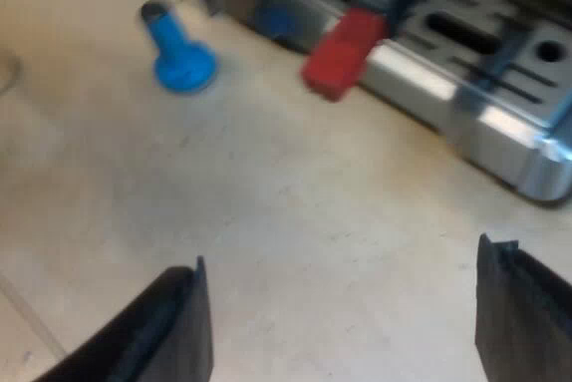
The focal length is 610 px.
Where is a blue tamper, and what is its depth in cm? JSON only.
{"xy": [179, 53], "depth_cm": 47.4}
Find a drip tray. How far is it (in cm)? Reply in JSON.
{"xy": [478, 78], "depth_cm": 39.5}
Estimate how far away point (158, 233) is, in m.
0.429
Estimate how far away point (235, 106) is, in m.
0.482
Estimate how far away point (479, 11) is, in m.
0.425
